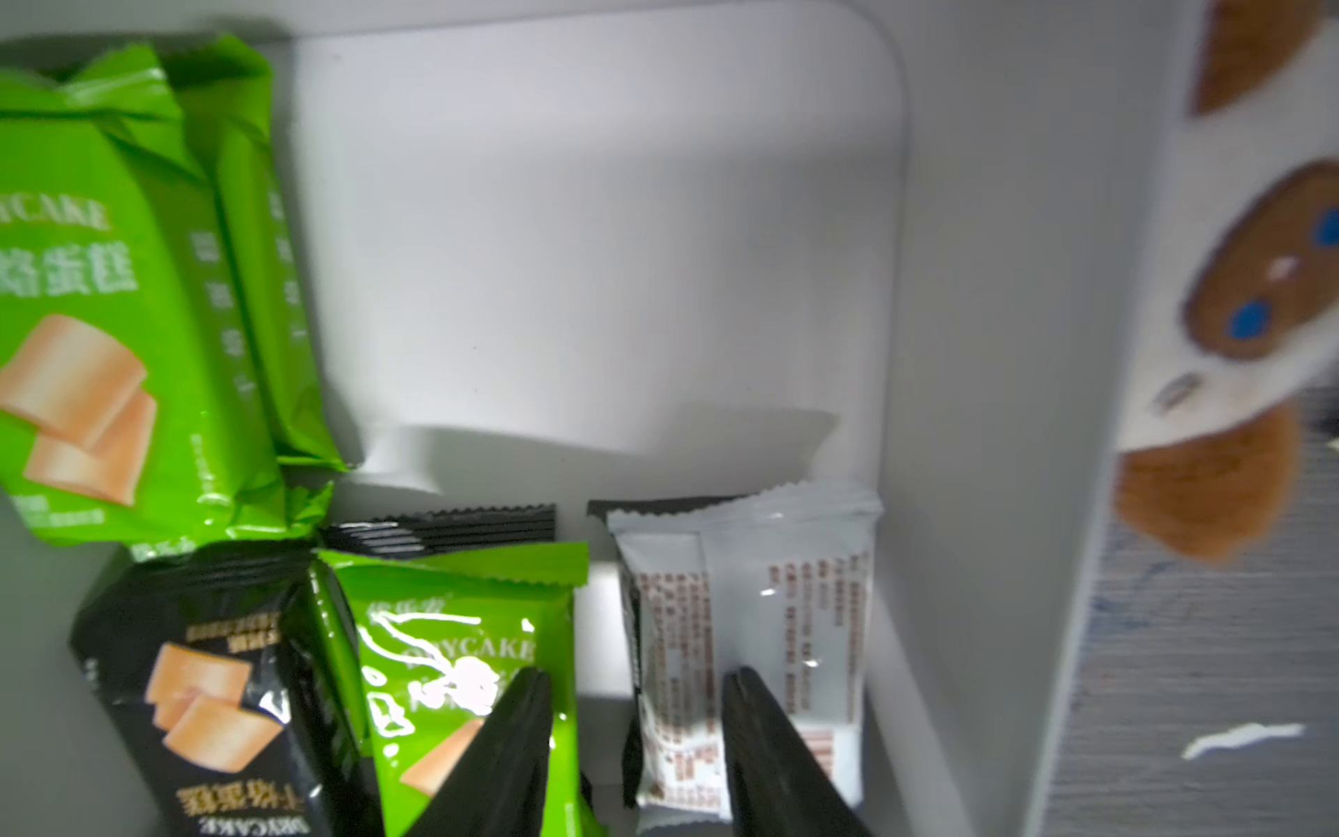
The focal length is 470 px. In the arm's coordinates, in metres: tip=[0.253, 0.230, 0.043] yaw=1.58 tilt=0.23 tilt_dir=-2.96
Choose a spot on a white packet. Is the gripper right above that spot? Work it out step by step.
White packet: pixel (768, 609)
Spot straight below the gripper: (654, 678)
Error right in the picture ≈ 0.023 m
Error up in the picture ≈ 0.015 m
Picture right, in the arm's axes = (cos(yaw), sin(yaw)) = (cos(1.58), sin(1.58)) = (-0.009, 1.000)
Picture up, in the arm's axes = (-sin(yaw), cos(yaw)) = (-1.000, -0.009)
Move = error right * picture right + error up * picture up = 0.023 * (-0.009, 1.000) + 0.015 * (-1.000, -0.009) = (-0.015, 0.023) m
Goal = tip + move = (0.253, 0.230) + (-0.015, 0.023) = (0.238, 0.253) m
Length of the move = sqrt((-0.015)^2 + 0.023^2) = 0.027 m
Lined up (within 0.02 m)? 0.027 >= 0.02, so no
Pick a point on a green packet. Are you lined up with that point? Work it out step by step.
Green packet: pixel (448, 653)
Spot straight below the gripper: (654, 678)
Error right in the picture ≈ -0.041 m
Error up in the picture ≈ 0.008 m
Picture right, in the arm's axes = (cos(yaw), sin(yaw)) = (cos(1.58), sin(1.58)) = (-0.009, 1.000)
Picture up, in the arm's axes = (-sin(yaw), cos(yaw)) = (-1.000, -0.009)
Move = error right * picture right + error up * picture up = -0.041 * (-0.009, 1.000) + 0.008 * (-1.000, -0.009) = (-0.008, -0.041) m
Goal = tip + move = (0.253, 0.230) + (-0.008, -0.041) = (0.245, 0.189) m
Length of the move = sqrt((-0.008)^2 + (-0.041)^2) = 0.042 m
Lined up (within 0.02 m)? 0.042 >= 0.02, so no
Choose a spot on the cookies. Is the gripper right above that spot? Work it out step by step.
Cookies: pixel (109, 326)
Spot straight below the gripper: (654, 678)
Error right in the picture ≈ -0.089 m
Error up in the picture ≈ 0.068 m
Picture right, in the arm's axes = (cos(yaw), sin(yaw)) = (cos(1.58), sin(1.58)) = (-0.009, 1.000)
Picture up, in the arm's axes = (-sin(yaw), cos(yaw)) = (-1.000, -0.009)
Move = error right * picture right + error up * picture up = -0.089 * (-0.009, 1.000) + 0.068 * (-1.000, -0.009) = (-0.067, -0.090) m
Goal = tip + move = (0.253, 0.230) + (-0.067, -0.090) = (0.186, 0.140) m
Length of the move = sqrt((-0.067)^2 + (-0.090)^2) = 0.112 m
Lined up (within 0.02 m)? 0.112 >= 0.02, so no
